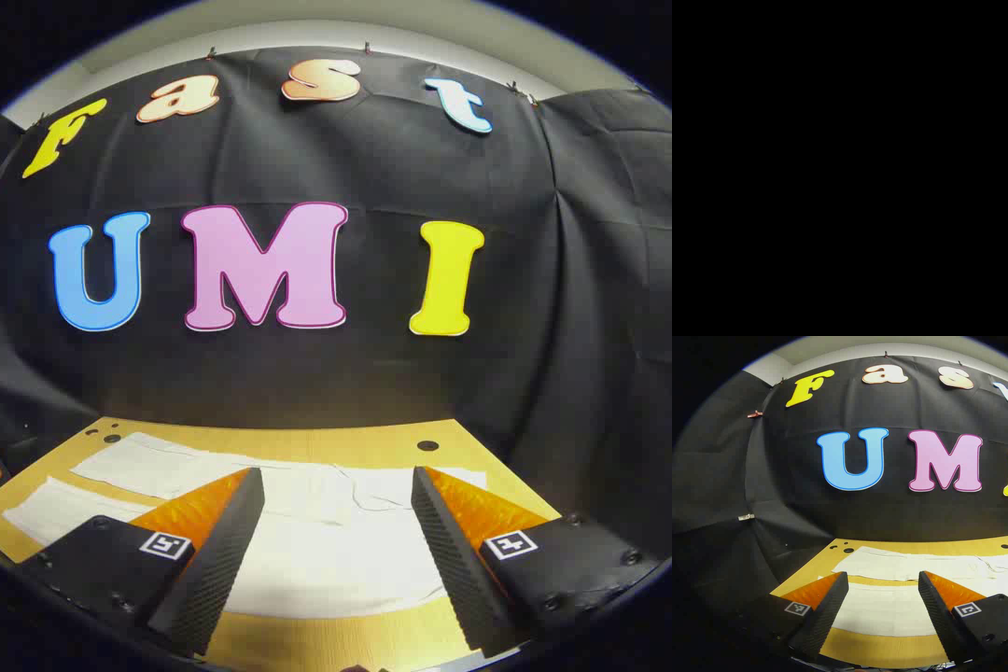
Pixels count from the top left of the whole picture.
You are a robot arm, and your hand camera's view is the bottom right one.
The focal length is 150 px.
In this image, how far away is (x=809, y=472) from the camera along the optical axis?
0.749 meters

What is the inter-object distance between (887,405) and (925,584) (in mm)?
727

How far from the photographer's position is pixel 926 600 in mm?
93

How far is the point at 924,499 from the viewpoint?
1.928 feet

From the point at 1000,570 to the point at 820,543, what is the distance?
3.224 feet

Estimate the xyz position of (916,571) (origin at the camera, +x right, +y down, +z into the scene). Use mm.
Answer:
(275, 301, 465)

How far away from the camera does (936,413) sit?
0.425 m

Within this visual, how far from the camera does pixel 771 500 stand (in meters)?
0.852

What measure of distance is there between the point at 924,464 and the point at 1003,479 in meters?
0.427

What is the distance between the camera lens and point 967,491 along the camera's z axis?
1.576ft

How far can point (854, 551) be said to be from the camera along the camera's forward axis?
73.5 centimetres

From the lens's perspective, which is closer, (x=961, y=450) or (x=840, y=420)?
(x=961, y=450)

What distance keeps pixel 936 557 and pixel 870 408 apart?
2.759 ft

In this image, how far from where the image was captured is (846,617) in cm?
31.0

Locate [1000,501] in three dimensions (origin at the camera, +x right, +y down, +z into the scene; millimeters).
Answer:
(763, -22, 408)

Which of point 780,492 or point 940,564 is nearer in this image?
point 940,564

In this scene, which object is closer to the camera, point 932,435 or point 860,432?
point 932,435
